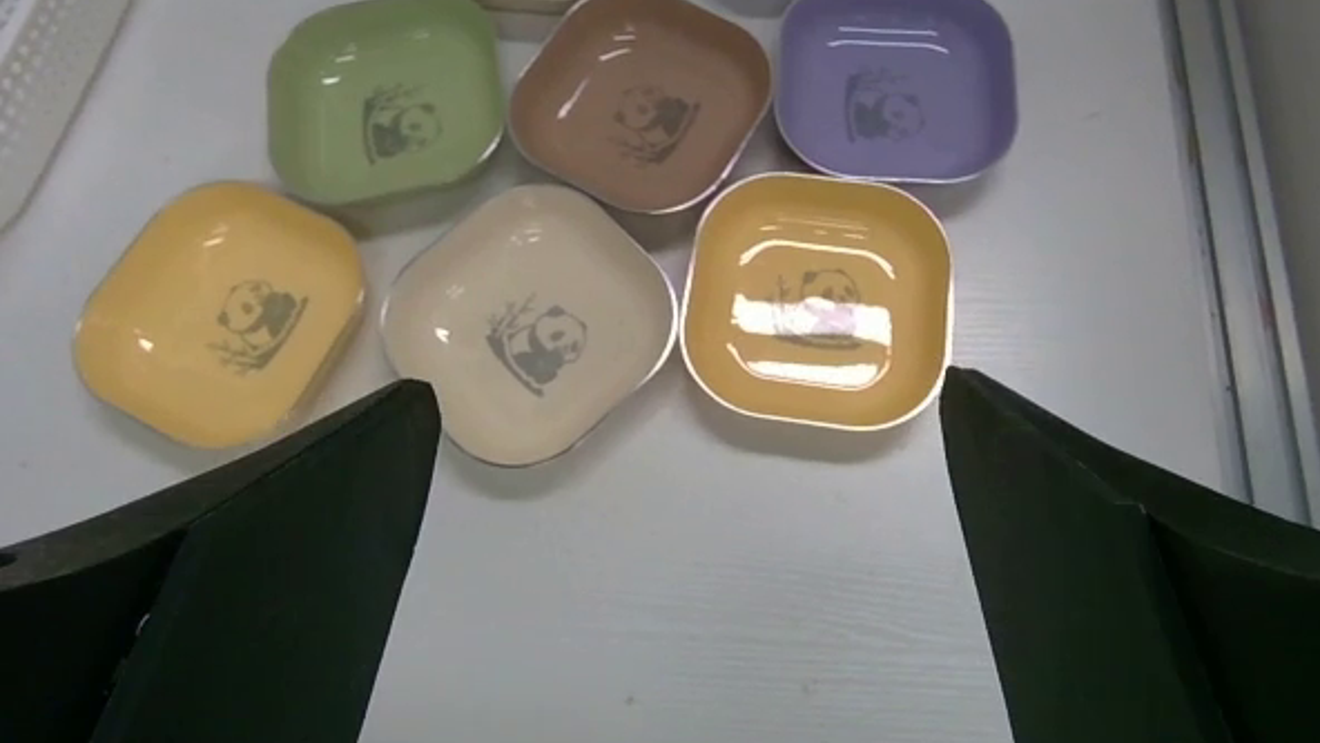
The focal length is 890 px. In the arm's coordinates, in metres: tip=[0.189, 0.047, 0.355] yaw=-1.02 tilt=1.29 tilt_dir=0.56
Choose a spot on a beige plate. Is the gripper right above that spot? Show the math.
Beige plate: at (531, 315)
Going straight down, the gripper lands at: (731, 578)
Error right in the picture ≈ -0.114 m
Error up in the picture ≈ 0.145 m
Picture right, in the arm's axes = (cos(yaw), sin(yaw)) = (cos(-1.02), sin(-1.02)) = (0.523, -0.852)
Picture up, in the arm's axes = (-sin(yaw), cos(yaw)) = (0.852, 0.523)
Move = error right × picture right + error up × picture up = -0.114 × (0.523, -0.852) + 0.145 × (0.852, 0.523) = (0.064, 0.173) m
Target = tip + move = (0.189, 0.047) + (0.064, 0.173) = (0.253, 0.220) m
Length of the move = √(0.064² + 0.173²) = 0.184 m
Lined up (within 0.02 m)? 0.184 ≥ 0.02, so no
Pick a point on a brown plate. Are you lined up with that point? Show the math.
Brown plate: at (647, 92)
Going straight down, the gripper lands at: (731, 578)
Error right in the picture ≈ -0.050 m
Error up in the picture ≈ 0.293 m
Picture right, in the arm's axes = (cos(yaw), sin(yaw)) = (cos(-1.02), sin(-1.02)) = (0.523, -0.852)
Picture up, in the arm's axes = (-sin(yaw), cos(yaw)) = (0.852, 0.523)
Move = error right × picture right + error up × picture up = -0.050 × (0.523, -0.852) + 0.293 × (0.852, 0.523) = (0.223, 0.196) m
Target = tip + move = (0.189, 0.047) + (0.223, 0.196) = (0.412, 0.243) m
Length of the move = √(0.223² + 0.196²) = 0.297 m
Lined up (within 0.02 m)? 0.297 ≥ 0.02, so no
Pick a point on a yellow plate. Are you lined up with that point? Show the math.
Yellow plate: at (819, 277)
Going straight down, the gripper lands at: (731, 578)
Error right in the picture ≈ 0.052 m
Error up in the picture ≈ 0.164 m
Picture right, in the arm's axes = (cos(yaw), sin(yaw)) = (cos(-1.02), sin(-1.02)) = (0.523, -0.852)
Picture up, in the arm's axes = (-sin(yaw), cos(yaw)) = (0.852, 0.523)
Move = error right × picture right + error up × picture up = 0.052 × (0.523, -0.852) + 0.164 × (0.852, 0.523) = (0.167, 0.041) m
Target = tip + move = (0.189, 0.047) + (0.167, 0.041) = (0.356, 0.088) m
Length of the move = √(0.167² + 0.041²) = 0.172 m
Lined up (within 0.02 m)? 0.172 ≥ 0.02, so no
